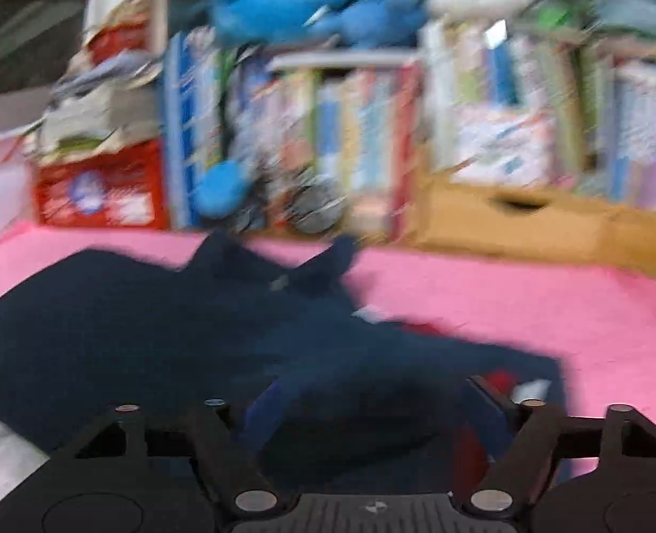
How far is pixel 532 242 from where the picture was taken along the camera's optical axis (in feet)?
1.46

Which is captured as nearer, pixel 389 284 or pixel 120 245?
pixel 389 284

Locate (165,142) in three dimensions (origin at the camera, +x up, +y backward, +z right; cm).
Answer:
(18.1, -53.7, -24.0)

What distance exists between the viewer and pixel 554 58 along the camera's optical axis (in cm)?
41.7

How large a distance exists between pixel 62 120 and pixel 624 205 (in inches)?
31.87

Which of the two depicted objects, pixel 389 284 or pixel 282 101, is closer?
pixel 389 284

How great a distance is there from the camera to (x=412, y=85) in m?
0.46

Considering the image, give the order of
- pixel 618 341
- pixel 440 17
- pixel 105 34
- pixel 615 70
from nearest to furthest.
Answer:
pixel 618 341
pixel 615 70
pixel 440 17
pixel 105 34

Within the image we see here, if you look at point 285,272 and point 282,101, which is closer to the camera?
point 285,272

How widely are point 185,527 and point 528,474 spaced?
57mm

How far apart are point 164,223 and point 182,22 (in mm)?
320

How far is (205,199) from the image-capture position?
1.714 feet

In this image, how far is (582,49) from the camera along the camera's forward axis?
39.5 centimetres

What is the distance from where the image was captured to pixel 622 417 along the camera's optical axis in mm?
70

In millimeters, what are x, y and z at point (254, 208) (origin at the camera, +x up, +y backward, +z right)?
(82, -561, -105)

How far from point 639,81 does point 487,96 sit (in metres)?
0.21

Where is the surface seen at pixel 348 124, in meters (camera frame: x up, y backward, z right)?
(0.188, -0.512, 0.024)

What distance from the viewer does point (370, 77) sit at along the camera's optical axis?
1.560 feet

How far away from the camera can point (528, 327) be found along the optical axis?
0.30 m

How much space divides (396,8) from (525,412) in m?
0.51

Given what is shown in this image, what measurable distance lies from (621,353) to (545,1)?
0.52 m

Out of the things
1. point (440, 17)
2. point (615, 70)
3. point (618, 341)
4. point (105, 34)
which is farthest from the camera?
point (105, 34)

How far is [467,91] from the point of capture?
468 millimetres
